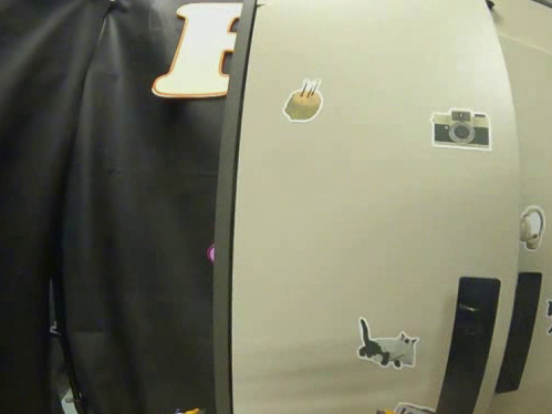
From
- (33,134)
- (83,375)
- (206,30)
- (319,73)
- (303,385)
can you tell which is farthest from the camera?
(206,30)

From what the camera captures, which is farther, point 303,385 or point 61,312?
point 61,312

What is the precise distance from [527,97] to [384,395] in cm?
39.5

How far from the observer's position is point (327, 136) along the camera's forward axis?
313mm

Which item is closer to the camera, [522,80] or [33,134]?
[522,80]

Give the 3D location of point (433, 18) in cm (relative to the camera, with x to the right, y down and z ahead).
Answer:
(16.7, -25.1, 31.8)

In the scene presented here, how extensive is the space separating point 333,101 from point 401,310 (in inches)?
8.87

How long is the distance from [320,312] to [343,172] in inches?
5.59

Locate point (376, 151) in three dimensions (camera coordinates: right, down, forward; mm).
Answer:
(88, -59, 305)

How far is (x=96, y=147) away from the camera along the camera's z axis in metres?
0.67

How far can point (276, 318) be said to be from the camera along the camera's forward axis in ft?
0.98

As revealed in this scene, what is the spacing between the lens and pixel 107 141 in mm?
681

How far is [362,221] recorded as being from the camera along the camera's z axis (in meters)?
0.30

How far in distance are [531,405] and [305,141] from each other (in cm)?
41.4

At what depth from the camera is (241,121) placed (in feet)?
1.08

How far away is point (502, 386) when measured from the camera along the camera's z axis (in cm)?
26.3

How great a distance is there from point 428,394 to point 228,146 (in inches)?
13.01

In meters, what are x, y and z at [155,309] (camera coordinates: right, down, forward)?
(-0.252, 0.231, 0.669)

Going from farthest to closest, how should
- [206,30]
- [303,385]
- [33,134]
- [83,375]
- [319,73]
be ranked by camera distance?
1. [206,30]
2. [83,375]
3. [33,134]
4. [319,73]
5. [303,385]

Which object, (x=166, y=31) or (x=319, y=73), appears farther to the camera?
(x=166, y=31)

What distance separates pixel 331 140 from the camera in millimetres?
313

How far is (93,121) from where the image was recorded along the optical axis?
0.67 m

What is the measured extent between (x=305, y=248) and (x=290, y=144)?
0.351 ft
